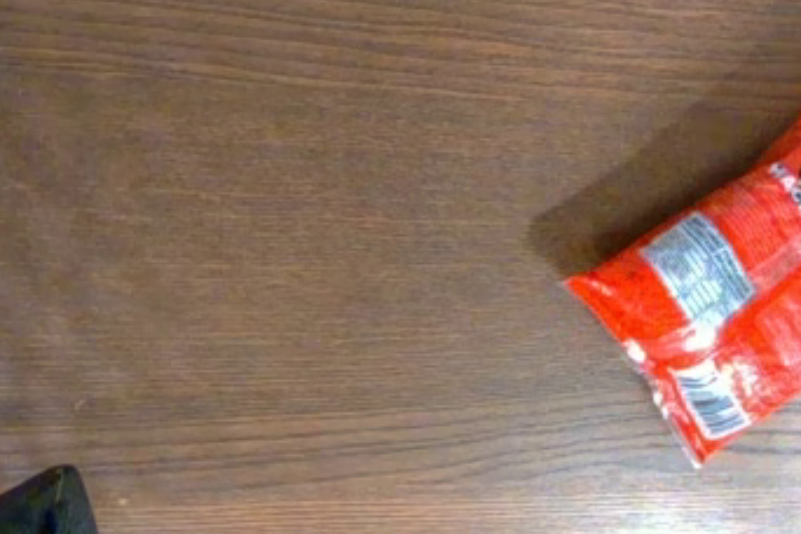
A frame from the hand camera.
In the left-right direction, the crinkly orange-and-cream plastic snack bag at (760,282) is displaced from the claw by twelve centimetres right.
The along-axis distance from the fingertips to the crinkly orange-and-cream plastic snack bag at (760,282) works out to twenty centimetres.
